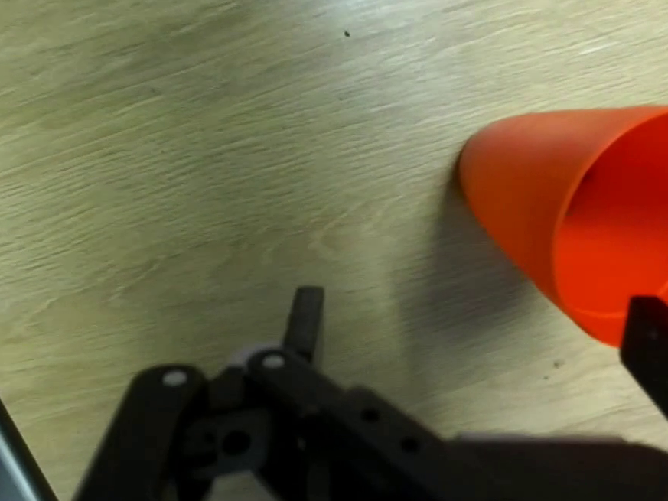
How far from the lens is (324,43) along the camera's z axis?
27.4cm

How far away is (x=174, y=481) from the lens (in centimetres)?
8.8

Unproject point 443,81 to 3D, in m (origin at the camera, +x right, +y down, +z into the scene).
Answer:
(0.056, -0.086, 0.285)

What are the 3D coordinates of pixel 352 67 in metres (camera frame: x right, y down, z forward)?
(0.009, -0.090, 0.279)

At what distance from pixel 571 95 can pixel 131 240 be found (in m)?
0.24

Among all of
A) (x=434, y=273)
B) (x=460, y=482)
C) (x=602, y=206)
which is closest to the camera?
(x=460, y=482)

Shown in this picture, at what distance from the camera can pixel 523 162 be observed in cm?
21.3

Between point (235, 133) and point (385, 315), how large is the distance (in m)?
0.13

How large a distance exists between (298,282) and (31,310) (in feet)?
0.45

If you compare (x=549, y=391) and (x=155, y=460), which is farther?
(x=549, y=391)

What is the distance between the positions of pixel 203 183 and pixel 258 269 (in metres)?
0.05

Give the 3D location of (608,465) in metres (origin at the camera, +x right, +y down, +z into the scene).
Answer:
(0.044, 0.035, 0.088)

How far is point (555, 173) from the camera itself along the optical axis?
186mm

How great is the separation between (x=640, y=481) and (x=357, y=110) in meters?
0.23

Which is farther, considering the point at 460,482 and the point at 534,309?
the point at 534,309

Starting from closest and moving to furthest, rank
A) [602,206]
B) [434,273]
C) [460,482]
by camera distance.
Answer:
1. [460,482]
2. [602,206]
3. [434,273]

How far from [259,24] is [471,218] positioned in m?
0.15

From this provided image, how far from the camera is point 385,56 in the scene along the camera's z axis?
10.98 inches

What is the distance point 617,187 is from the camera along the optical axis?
10.06 inches

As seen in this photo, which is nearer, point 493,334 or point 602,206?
point 602,206

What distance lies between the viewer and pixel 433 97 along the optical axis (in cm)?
28.7

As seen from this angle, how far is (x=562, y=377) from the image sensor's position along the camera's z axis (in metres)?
0.34

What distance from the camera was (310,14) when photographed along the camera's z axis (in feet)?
0.89
